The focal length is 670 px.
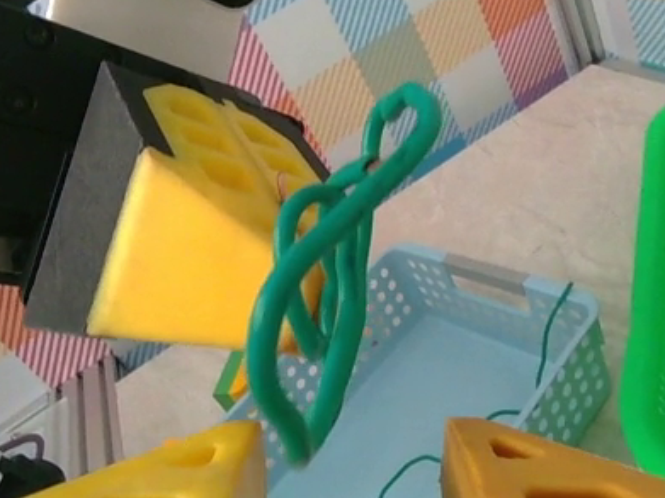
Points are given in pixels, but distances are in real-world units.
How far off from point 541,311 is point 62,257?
411 millimetres

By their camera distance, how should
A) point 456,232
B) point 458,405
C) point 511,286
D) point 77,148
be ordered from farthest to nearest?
point 456,232
point 458,405
point 511,286
point 77,148

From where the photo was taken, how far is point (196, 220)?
0.110 meters

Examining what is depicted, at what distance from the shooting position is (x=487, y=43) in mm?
836

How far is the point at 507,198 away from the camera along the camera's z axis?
2.321 feet

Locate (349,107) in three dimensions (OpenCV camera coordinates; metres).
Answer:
(0.021, -0.173, 0.806)

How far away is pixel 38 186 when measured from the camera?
0.154m

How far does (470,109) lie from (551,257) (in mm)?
322

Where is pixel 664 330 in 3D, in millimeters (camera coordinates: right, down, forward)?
(199, 49, 400)

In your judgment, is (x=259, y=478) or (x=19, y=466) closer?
(x=259, y=478)

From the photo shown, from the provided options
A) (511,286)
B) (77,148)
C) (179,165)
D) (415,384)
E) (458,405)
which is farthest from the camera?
(415,384)

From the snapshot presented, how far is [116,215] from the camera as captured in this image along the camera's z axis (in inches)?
4.54

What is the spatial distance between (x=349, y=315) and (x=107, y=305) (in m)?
0.041

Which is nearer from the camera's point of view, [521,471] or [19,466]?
[521,471]

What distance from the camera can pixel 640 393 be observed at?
1.196ft

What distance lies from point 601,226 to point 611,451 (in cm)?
23.0

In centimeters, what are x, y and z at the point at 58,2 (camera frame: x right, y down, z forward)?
(-6.4, -5.8, 15.4)

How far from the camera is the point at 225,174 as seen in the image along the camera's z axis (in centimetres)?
12.5

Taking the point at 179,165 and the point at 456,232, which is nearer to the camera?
the point at 179,165

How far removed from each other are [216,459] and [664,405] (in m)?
0.358

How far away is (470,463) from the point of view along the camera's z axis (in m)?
0.077

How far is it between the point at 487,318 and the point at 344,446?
15.7cm

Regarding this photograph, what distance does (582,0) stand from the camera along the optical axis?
82.7cm
